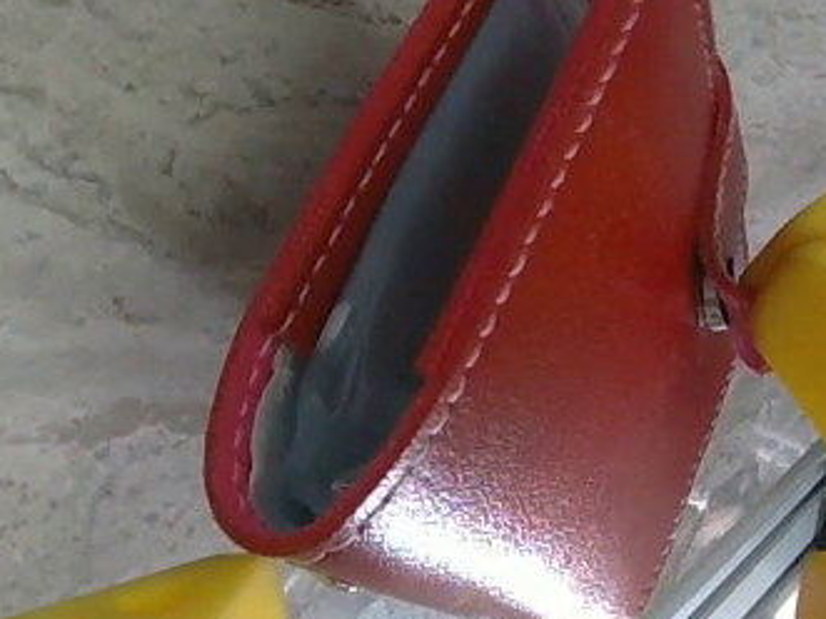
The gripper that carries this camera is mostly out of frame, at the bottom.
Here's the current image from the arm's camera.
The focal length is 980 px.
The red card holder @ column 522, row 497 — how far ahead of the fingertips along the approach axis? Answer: 1.2 centimeters.
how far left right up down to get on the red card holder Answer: Left by 0.2 centimeters and up by 0.3 centimeters.
